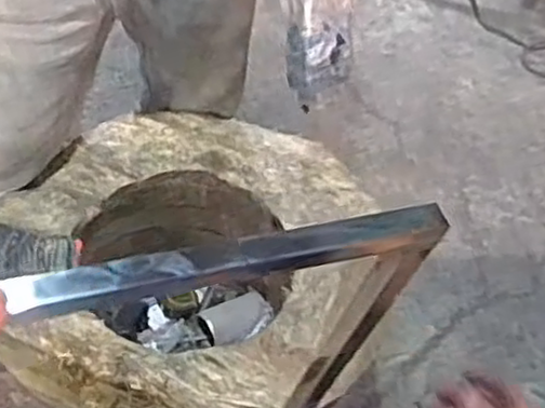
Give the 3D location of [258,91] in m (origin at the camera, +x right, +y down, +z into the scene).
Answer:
(-0.047, -0.278, 1.950)

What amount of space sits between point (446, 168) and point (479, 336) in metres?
0.423

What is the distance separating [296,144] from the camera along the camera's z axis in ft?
3.795

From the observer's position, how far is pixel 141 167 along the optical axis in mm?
1093

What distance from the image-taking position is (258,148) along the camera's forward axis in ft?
3.735

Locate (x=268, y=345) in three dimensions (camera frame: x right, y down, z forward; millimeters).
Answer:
(-8, 174, 923)

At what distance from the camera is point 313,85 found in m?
1.096

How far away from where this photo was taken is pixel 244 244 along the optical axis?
1.075ft

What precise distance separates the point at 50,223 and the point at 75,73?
0.207 meters

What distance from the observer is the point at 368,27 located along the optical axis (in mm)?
2070

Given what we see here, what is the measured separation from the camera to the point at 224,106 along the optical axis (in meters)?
1.174

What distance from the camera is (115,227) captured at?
1.082 meters

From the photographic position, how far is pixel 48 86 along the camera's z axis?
38.35 inches

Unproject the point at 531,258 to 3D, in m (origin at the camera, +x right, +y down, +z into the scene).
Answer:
(0.479, 0.113, 1.584)
